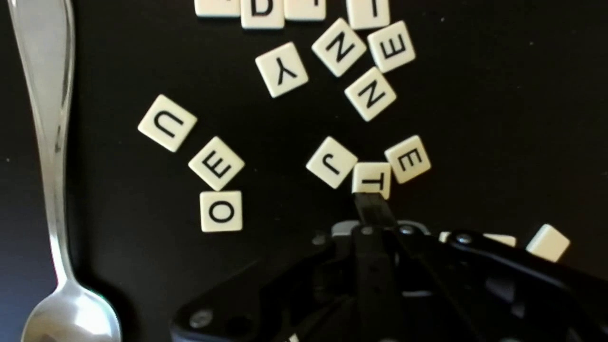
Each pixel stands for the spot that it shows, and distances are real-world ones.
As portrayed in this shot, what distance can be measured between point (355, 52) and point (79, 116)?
12.4cm

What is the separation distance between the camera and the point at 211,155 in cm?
15.9

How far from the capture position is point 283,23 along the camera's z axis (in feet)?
0.505

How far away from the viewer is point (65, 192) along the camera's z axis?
14.9 centimetres

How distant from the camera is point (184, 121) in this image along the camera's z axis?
0.155 m

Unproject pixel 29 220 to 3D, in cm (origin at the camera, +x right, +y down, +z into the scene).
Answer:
(-12.2, 2.1, 15.4)

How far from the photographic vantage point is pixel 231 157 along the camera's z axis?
0.161m

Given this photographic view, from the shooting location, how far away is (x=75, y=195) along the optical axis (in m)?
0.155

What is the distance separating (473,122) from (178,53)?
0.144m

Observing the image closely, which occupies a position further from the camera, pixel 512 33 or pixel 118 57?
pixel 512 33

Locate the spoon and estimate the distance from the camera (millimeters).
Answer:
(53, 175), 146 millimeters

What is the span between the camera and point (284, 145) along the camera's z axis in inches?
6.48

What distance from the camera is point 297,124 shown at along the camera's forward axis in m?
0.164

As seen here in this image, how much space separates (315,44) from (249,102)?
1.55 inches

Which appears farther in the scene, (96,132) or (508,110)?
(508,110)

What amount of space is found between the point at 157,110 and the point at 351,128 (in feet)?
0.290

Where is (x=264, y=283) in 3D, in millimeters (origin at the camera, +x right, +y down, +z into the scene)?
(-12, 31, 97)
